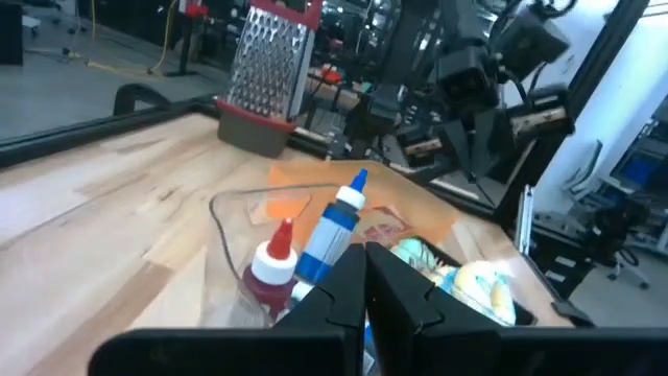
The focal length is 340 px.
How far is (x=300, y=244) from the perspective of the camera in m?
0.416

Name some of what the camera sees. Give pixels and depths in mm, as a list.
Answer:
- glue bottles (336,226): 319 mm

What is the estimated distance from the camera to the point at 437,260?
41.7 centimetres

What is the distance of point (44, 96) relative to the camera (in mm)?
2590

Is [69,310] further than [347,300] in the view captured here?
Yes

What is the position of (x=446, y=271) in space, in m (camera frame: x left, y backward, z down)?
(-0.115, -0.353, 0.084)

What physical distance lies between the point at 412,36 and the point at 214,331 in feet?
2.250

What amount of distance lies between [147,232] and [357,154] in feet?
1.547

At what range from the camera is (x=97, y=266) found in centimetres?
29.0

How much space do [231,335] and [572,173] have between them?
478.0 centimetres

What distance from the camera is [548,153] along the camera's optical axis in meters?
0.708

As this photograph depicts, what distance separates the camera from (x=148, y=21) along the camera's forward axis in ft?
15.115

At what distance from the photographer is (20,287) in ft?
0.823

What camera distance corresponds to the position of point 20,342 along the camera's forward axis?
0.219 meters

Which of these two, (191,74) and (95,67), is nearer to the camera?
(95,67)

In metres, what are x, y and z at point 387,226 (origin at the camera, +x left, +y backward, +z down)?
(-0.081, -0.535, 0.055)

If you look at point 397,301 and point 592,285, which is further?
point 592,285

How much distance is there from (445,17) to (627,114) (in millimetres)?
4353
